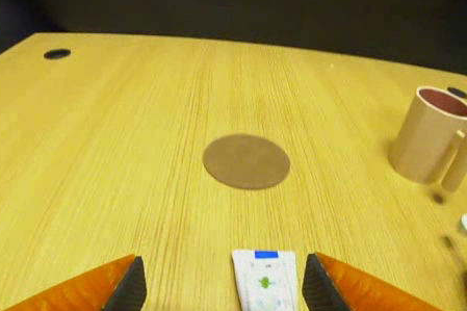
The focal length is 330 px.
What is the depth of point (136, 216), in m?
0.272
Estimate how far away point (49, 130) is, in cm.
36.2
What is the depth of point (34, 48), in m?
0.579
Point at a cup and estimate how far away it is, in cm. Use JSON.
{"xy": [439, 138], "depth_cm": 31.2}
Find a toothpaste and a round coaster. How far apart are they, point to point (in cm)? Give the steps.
Toothpaste: pixel (263, 268), depth ≈ 23.0 cm
Round coaster: pixel (245, 159), depth ≈ 35.7 cm
Offset across the image ≈ 8.3 cm
Depth offset = 35.7 - 23.0 = 12.7 cm
Distance = sqrt(offset across the image^2 + depth offset^2) = sqrt(8.3^2 + 12.7^2) = 15.2 cm
